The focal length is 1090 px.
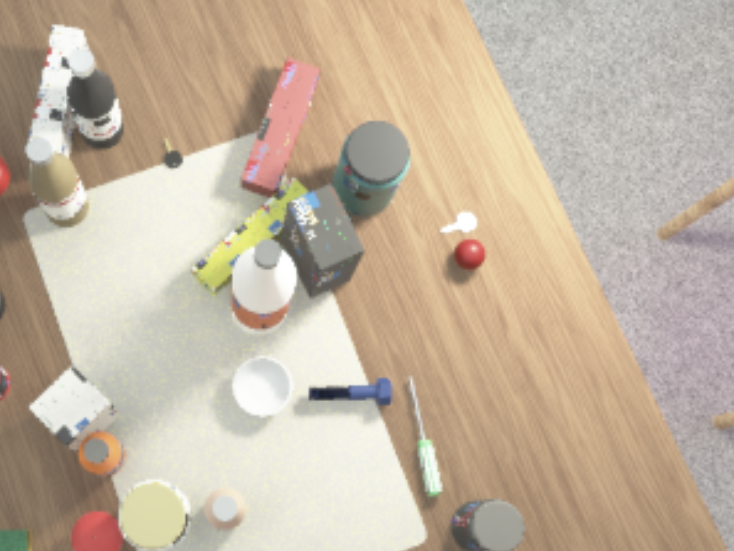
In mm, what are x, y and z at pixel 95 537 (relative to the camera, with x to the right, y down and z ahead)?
(-334, 323, 1316)

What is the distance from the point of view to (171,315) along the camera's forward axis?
145.2 cm

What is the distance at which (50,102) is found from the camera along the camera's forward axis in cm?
141.2

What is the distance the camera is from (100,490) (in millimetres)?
1389

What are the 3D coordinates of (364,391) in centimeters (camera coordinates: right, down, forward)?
(-0.4, 15.2, 143.6)

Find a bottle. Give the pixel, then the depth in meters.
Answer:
[92, 102], 1.345 meters

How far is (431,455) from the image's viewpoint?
4.713ft

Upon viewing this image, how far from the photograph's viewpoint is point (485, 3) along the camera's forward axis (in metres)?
2.304

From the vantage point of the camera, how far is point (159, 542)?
1.265 meters

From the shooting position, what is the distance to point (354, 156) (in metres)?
1.377

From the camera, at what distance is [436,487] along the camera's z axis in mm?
1428

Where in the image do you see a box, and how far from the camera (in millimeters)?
(245, 235), 1451 millimeters
